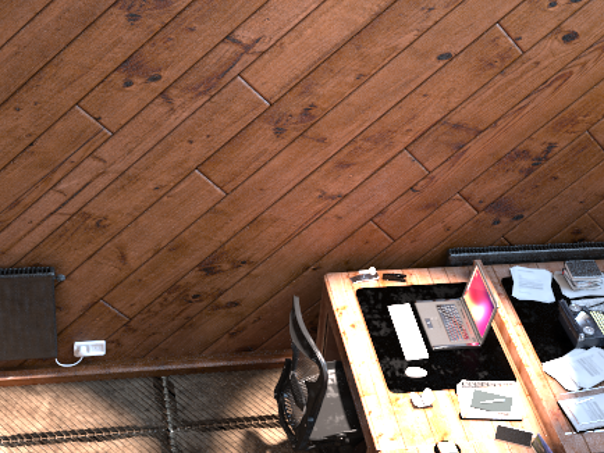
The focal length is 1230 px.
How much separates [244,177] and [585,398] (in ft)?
6.94

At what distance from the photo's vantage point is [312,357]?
5.92m

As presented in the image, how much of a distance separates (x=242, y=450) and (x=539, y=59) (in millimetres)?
2656

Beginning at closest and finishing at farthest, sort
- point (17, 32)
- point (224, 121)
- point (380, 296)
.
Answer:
point (17, 32), point (224, 121), point (380, 296)

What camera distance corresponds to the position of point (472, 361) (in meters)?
6.38

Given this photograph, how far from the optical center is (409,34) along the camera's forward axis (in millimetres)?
6232

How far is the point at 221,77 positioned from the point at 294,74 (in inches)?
14.4

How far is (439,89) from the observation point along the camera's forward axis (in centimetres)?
646

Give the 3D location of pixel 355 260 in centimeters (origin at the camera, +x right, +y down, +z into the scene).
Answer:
(31, 19, 704)

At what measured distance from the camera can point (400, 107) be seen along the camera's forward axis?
6.48m

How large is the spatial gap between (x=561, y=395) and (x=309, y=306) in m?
1.64

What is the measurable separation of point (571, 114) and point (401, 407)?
1.91 metres

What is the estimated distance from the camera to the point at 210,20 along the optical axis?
6.00 metres

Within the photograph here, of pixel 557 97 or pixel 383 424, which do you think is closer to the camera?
pixel 383 424

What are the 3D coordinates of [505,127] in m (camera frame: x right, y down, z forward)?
(1.11, -0.54, 6.68)

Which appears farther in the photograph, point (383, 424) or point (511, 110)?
point (511, 110)

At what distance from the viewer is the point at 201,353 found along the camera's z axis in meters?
7.26

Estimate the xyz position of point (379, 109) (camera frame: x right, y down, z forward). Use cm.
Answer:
(41, -62, 647)

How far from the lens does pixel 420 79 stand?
6405 mm

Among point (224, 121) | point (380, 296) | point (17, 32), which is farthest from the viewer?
point (380, 296)

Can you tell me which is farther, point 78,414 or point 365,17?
point 78,414

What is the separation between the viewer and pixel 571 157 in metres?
6.87

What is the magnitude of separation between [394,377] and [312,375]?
464 millimetres
